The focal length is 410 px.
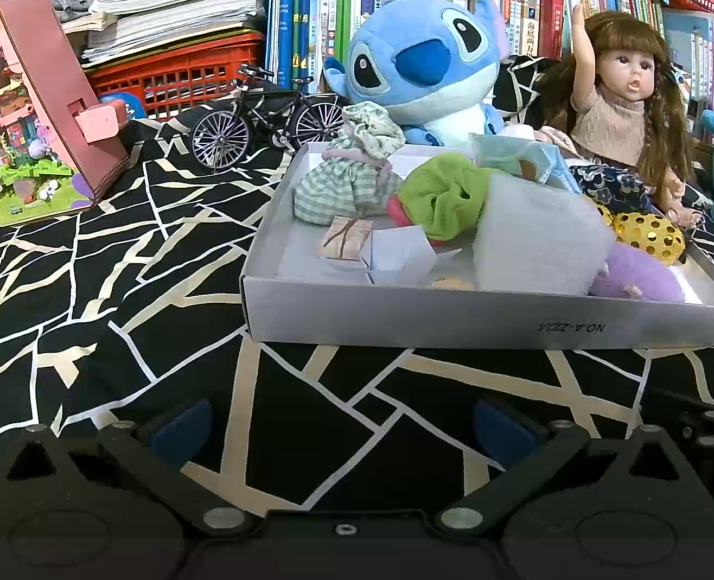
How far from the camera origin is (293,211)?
277 millimetres

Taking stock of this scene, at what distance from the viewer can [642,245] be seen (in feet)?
0.675

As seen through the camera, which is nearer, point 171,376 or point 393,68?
point 171,376

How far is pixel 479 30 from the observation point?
296 millimetres

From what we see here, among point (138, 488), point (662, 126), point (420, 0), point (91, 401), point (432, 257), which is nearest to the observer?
point (138, 488)

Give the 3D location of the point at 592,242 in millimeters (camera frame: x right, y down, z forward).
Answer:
(118, -24, 177)

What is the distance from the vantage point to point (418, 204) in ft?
0.771

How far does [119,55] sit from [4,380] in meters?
0.356

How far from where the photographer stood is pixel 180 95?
0.386 meters

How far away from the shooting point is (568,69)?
361 millimetres

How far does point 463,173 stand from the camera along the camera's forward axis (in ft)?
0.743

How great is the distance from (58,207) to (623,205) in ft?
1.561

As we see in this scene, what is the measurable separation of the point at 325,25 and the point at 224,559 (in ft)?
1.534

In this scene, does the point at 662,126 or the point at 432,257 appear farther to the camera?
the point at 662,126

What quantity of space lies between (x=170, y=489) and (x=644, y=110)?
20.26 inches

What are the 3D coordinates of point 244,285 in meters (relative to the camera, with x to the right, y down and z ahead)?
(-0.046, -0.002, 0.162)

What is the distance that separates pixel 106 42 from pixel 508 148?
0.433 meters

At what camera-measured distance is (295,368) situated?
0.169 metres

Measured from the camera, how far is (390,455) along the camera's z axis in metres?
0.137

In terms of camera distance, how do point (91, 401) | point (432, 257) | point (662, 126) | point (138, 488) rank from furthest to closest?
1. point (662, 126)
2. point (432, 257)
3. point (91, 401)
4. point (138, 488)

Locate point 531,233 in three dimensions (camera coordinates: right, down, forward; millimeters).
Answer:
(83, -27, 179)

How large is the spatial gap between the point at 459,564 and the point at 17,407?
193 millimetres

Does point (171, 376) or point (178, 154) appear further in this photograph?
point (178, 154)
